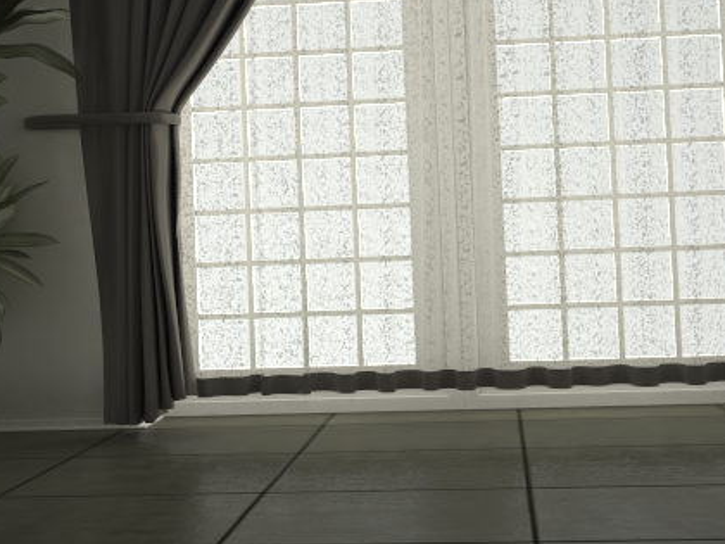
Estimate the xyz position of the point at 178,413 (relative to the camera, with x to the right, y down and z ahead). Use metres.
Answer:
(-0.60, 0.46, 4.96)

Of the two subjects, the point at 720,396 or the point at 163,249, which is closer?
the point at 163,249

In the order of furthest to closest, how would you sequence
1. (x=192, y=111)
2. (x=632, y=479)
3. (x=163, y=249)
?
1. (x=192, y=111)
2. (x=163, y=249)
3. (x=632, y=479)

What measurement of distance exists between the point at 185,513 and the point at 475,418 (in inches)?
63.8

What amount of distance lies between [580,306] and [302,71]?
109 cm

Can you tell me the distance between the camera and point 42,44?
4724mm

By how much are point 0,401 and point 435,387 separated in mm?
1363

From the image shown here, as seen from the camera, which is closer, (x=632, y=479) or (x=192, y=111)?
(x=632, y=479)

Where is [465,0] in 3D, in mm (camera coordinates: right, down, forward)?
(307, -809, 4520)

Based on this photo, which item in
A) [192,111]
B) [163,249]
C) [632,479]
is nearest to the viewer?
[632,479]

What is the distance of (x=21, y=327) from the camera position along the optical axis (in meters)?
4.75

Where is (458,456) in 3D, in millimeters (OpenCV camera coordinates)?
(239, 462, 3883)

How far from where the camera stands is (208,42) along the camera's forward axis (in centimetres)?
438

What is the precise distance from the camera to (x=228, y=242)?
463 centimetres

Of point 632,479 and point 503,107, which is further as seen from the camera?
point 503,107

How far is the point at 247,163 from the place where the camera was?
4663mm

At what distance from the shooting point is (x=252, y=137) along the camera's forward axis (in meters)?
4.59

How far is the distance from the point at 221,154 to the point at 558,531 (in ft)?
6.84

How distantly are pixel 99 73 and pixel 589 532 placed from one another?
2.33 m

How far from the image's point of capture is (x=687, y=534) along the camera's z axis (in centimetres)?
283

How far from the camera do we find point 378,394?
4918mm

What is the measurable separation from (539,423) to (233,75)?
138cm

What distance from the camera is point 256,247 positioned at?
4.68 meters
